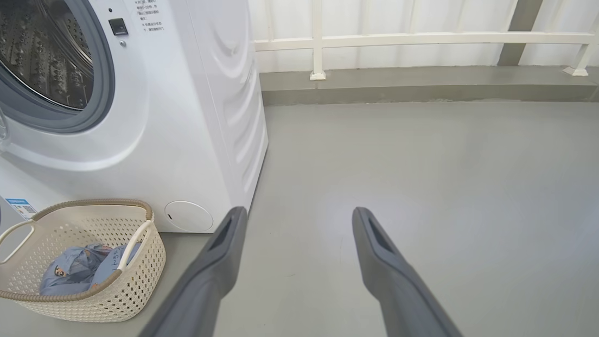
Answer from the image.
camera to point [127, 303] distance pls 44.8 centimeters
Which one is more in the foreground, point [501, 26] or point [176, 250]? Point [176, 250]
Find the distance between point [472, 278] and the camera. 50.9 centimeters
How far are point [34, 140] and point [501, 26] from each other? 150.4 centimeters
